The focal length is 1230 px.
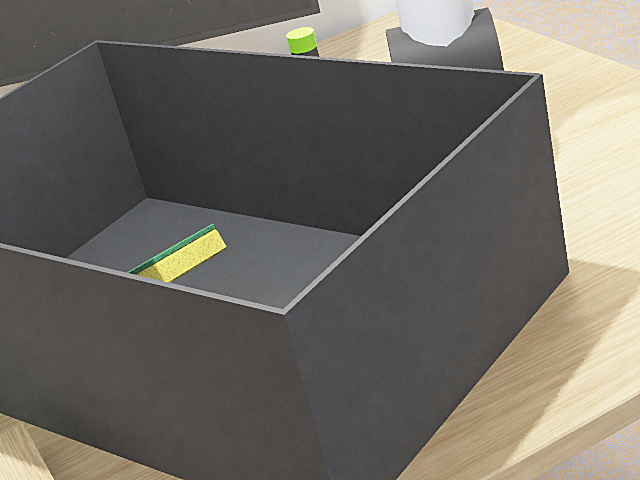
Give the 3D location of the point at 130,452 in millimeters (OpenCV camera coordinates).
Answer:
(-173, 194, 1123)

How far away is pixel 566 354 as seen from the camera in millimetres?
1127

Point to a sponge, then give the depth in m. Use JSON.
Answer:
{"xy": [182, 256], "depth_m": 1.225}

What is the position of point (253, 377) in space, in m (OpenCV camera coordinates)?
(-0.051, 0.105, 0.941)

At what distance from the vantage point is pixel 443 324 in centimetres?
105.6

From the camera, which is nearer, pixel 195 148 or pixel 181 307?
pixel 181 307

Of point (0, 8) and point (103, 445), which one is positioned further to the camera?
point (0, 8)

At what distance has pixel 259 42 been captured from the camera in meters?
1.905

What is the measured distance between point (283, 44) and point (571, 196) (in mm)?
701

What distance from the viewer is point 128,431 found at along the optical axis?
110.4 cm

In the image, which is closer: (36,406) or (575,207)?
(36,406)

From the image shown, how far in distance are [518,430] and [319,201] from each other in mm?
436

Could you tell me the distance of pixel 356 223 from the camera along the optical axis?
4.524 feet

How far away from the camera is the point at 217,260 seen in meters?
1.408

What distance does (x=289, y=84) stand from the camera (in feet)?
4.347

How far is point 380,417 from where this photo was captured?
0.998 m

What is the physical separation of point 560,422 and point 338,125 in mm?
426

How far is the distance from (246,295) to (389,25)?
74.9 cm
